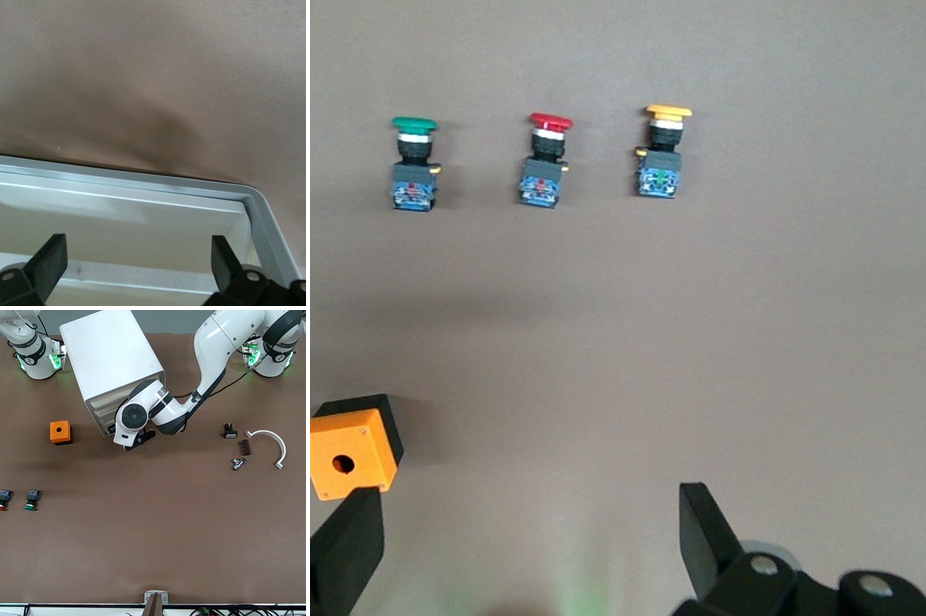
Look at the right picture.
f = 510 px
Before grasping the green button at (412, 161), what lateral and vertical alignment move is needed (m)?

left by 0.119 meters; up by 0.156 meters

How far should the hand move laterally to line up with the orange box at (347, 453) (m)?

left by 0.196 meters

